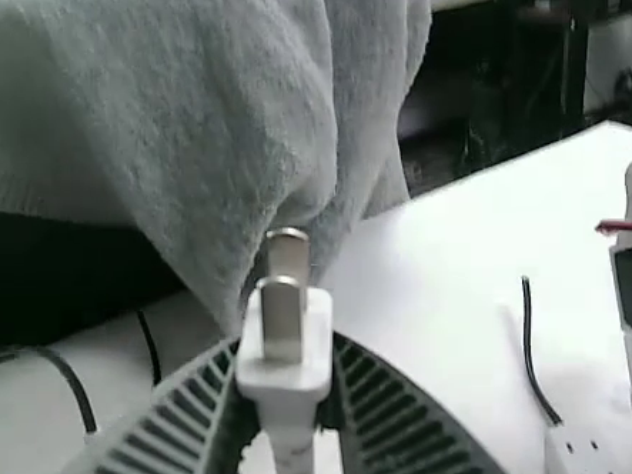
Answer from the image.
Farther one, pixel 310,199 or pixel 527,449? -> pixel 310,199
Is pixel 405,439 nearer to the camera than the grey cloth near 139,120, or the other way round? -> pixel 405,439
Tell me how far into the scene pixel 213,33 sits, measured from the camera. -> 0.349 meters
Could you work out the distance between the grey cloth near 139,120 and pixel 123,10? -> 0.060 meters
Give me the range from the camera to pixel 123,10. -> 0.339 meters
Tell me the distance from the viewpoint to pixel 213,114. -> 0.363 meters
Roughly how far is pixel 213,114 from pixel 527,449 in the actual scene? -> 0.238 meters
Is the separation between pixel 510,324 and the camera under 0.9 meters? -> yes
